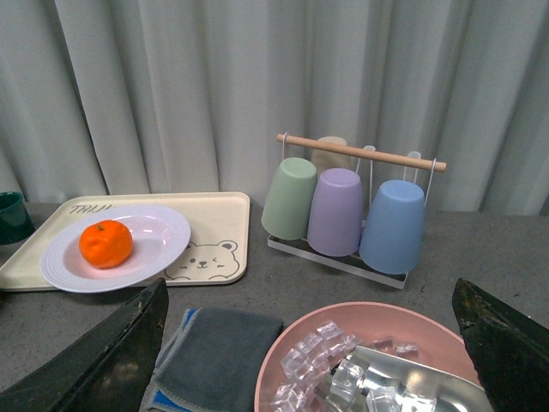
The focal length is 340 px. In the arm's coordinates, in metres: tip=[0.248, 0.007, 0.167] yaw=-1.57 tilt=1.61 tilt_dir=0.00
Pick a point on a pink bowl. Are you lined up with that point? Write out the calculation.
Pink bowl: pixel (369, 316)
Where the gripper would land, going straight down: below the image
Offset right in the image ≈ 0.076 m
Offset up in the image ≈ 0.161 m
Image right, in the arm's axes = (cos(yaw), sin(yaw)) = (cos(-1.57), sin(-1.57)) = (0.001, -1.000)
Image up, in the arm's axes = (-sin(yaw), cos(yaw)) = (1.000, 0.001)
Move = offset right · image right + offset up · image up = 0.076 · (0.001, -1.000) + 0.161 · (1.000, 0.001) = (0.161, -0.076) m
Target = tip + move = (0.248, 0.007) + (0.161, -0.076) = (0.409, -0.069) m
Length of the move = √(0.161² + (-0.076)²) = 0.178 m
Lined up (within 0.02 m)? 0.178 ≥ 0.02, so no
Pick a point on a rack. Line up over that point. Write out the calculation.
Rack: pixel (362, 153)
Where the gripper would land, going straight down: below the image
Offset right in the image ≈ 0.112 m
Offset up in the image ≈ 0.388 m
Image right, in the arm's axes = (cos(yaw), sin(yaw)) = (cos(-1.57), sin(-1.57)) = (0.001, -1.000)
Image up, in the arm's axes = (-sin(yaw), cos(yaw)) = (1.000, 0.001)
Move = offset right · image right + offset up · image up = 0.112 · (0.001, -1.000) + 0.388 · (1.000, 0.001) = (0.388, -0.112) m
Target = tip + move = (0.248, 0.007) + (0.388, -0.112) = (0.636, -0.105) m
Length of the move = √(0.388² + (-0.112)²) = 0.404 m
Lined up before the move (within 0.02 m)? 0.404 ≥ 0.02, so no
